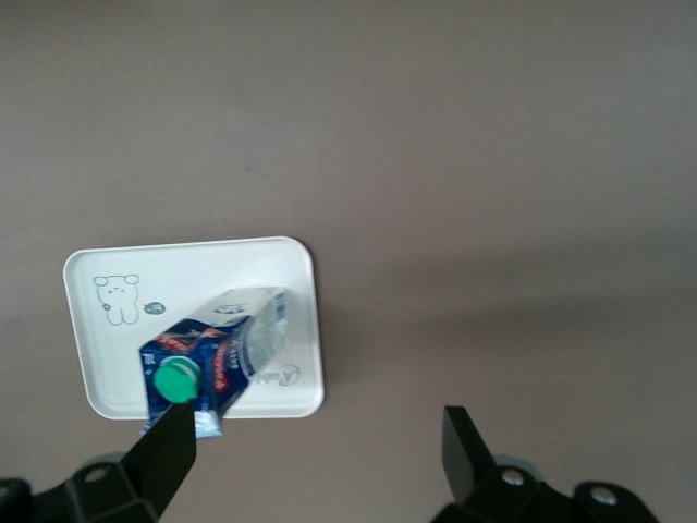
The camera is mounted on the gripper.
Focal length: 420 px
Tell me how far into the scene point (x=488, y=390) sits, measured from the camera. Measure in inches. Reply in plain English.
Somewhere near 19.4 inches.
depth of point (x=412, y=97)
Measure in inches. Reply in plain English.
17.6 inches or so.
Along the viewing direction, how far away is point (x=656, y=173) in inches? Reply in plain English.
That's 17.1 inches.
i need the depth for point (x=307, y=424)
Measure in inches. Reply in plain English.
20.6 inches or so.
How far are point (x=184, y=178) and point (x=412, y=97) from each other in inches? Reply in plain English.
Approximately 10.8 inches.
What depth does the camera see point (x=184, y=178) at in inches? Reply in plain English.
About 19.2 inches from the camera.
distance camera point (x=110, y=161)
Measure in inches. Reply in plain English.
About 19.5 inches from the camera.
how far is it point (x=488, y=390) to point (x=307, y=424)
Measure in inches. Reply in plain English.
Close to 8.8 inches.
